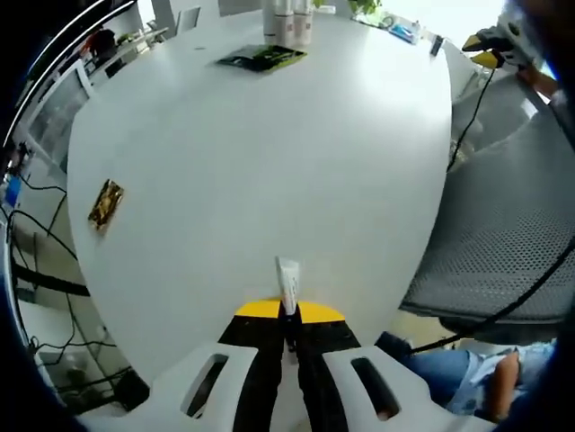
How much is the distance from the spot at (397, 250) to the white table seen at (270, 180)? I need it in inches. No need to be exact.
5 in
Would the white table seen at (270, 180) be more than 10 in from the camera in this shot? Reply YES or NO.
NO
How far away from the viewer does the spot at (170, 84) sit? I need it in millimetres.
237 mm
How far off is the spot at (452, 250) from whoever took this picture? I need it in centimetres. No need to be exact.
13 cm
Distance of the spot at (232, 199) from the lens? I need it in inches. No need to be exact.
6 in
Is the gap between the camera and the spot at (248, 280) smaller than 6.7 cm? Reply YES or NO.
NO
